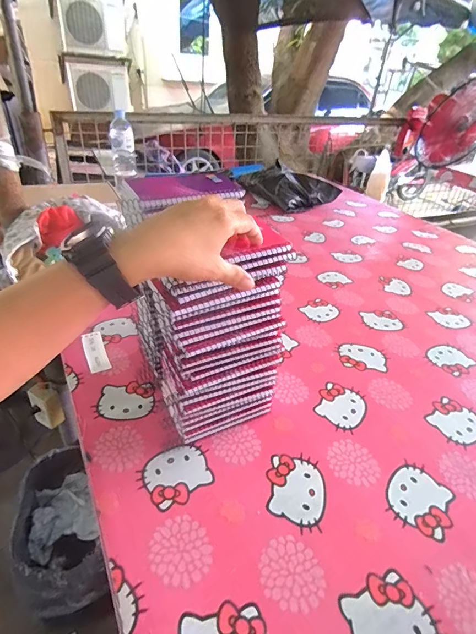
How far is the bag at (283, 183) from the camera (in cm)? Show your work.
Edge pixels: (237, 179), (341, 192)
True span ~ 38.9 cm
Span in the image = sqrt((341 - 237)**2 + (192 - 179)**2) = 105 px
Focal length ~ 370 px
Depth = focal length * true span / span in the image = 370 * 38.9 / 105 = 137.1 cm
